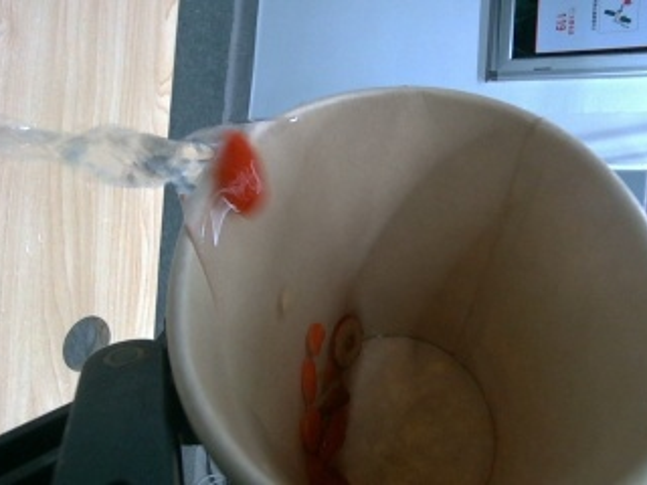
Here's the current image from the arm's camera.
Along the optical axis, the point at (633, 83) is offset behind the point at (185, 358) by 110.6 centimetres.
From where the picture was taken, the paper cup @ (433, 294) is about 13.8 centimetres away.
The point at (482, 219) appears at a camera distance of 10.7 centimetres.
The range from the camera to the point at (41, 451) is 6.9 centimetres.
